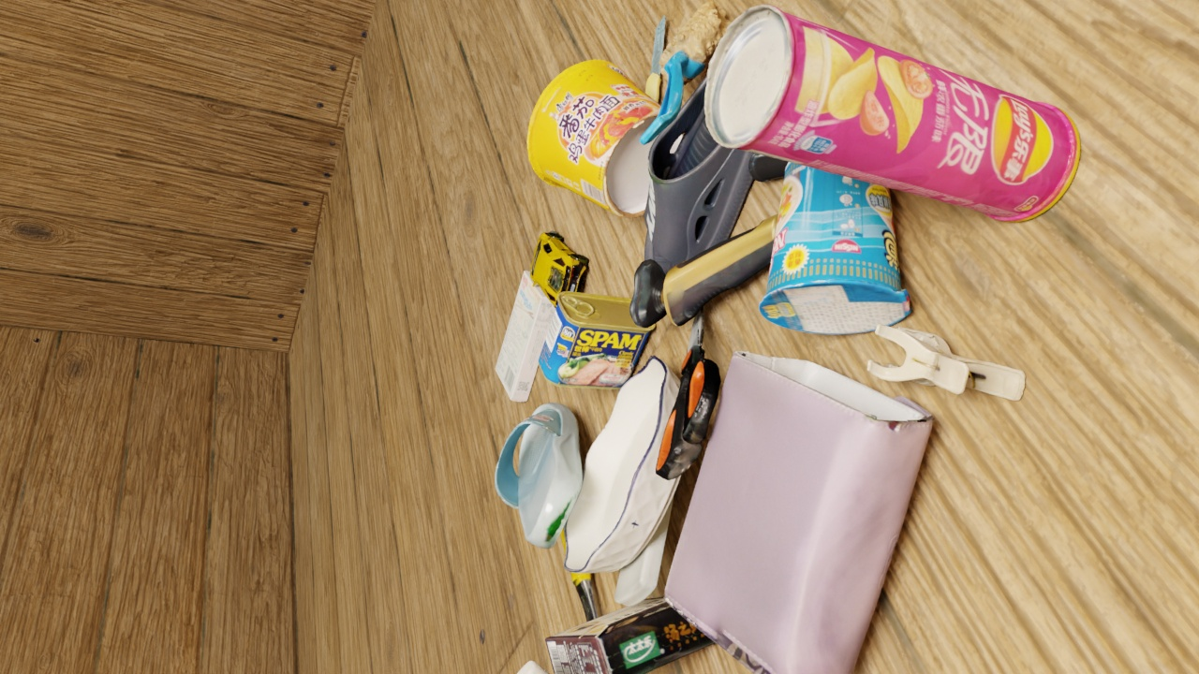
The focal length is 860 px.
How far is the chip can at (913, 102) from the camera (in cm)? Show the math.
Edge pixels: (710, 64), (1079, 161)
Actual size parallel to the image plane ~ 20.6 cm
Size in pixels = sqrt((1079 - 710)**2 + (161 - 64)**2) = 382 px
Depth = focal length * actual size / size in pixels = 860 * 20.6 / 382 = 46.4 cm
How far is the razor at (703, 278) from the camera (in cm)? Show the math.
Edge pixels: (630, 304), (771, 255)
Actual size parallel to the image plane ~ 12.8 cm
Size in pixels = sqrt((771 - 630)**2 + (304 - 255)**2) = 149 px
Depth = focal length * actual size / size in pixels = 860 * 12.8 / 149 = 73.9 cm
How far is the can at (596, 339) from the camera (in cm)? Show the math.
Edge pixels: (545, 339), (648, 339)
Actual size parallel to the image plane ~ 10.6 cm
Size in pixels = 648 - 545 = 103 px
Depth = focal length * actual size / size in pixels = 860 * 10.6 / 103 = 88.5 cm
